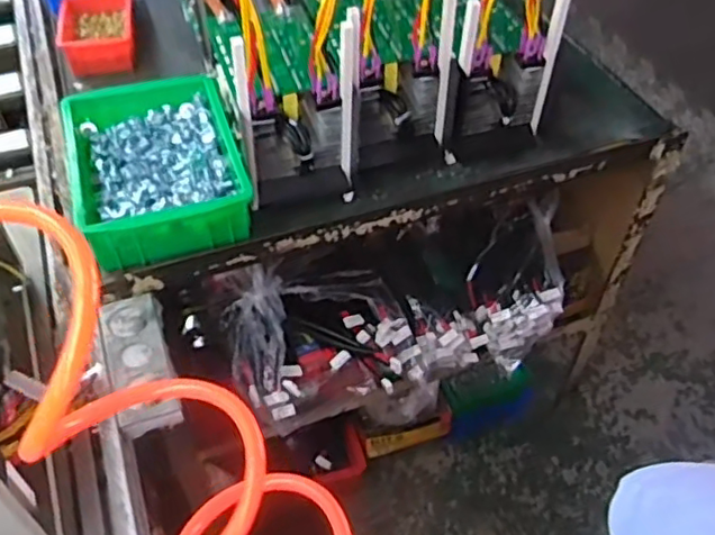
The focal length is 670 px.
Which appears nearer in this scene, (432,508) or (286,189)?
(286,189)

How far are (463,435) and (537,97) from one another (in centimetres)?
84.1

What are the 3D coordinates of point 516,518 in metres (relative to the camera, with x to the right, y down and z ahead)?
(0.315, 0.496, 1.334)

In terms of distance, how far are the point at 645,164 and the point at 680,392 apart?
833 millimetres

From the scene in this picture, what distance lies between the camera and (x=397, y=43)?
0.813 m

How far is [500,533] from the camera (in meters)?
1.311

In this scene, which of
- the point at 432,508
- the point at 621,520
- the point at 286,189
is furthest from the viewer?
the point at 432,508

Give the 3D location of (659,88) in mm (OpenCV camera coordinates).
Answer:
(1164, -692, 2547)

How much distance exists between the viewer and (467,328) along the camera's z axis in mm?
1039

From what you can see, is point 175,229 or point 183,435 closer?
point 175,229

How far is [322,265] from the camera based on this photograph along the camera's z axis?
3.435ft

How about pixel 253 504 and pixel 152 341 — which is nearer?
pixel 253 504

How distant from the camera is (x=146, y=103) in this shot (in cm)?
85.7

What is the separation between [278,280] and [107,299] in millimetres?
333

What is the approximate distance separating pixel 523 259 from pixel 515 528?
1.916ft

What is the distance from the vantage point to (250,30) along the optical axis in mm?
653

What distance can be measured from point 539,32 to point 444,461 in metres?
0.936

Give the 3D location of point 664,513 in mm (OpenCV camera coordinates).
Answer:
(164, 131, 357)

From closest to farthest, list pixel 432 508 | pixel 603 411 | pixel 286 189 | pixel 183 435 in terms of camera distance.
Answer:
pixel 286 189 → pixel 183 435 → pixel 432 508 → pixel 603 411

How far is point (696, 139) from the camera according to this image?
2.286m

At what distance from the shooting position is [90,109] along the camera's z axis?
0.833 metres

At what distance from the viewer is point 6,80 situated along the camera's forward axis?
1.025m

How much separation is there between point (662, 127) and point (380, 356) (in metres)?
0.509
